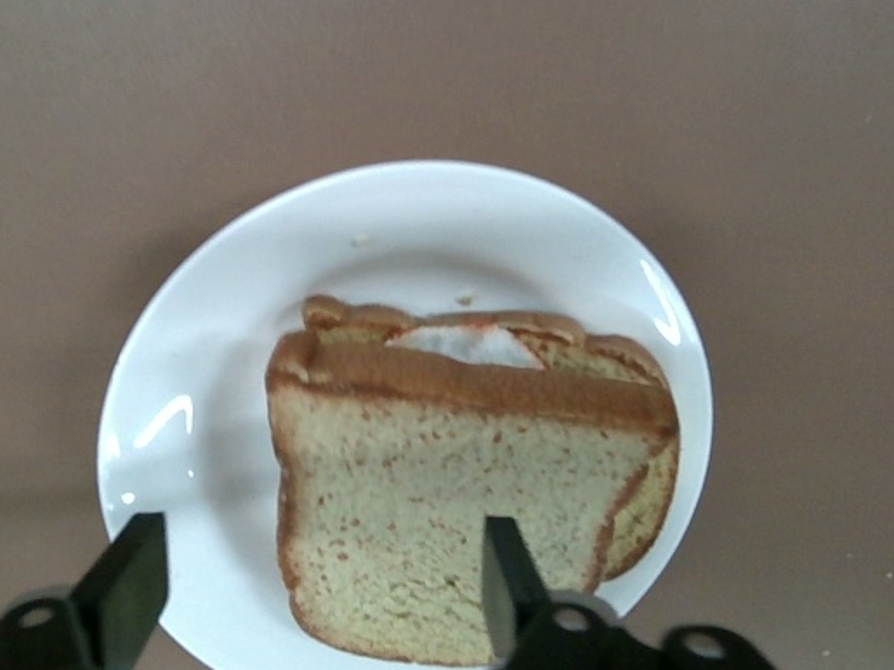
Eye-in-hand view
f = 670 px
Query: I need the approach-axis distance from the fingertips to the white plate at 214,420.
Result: around 88 mm
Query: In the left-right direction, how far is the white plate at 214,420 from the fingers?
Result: left 48 mm
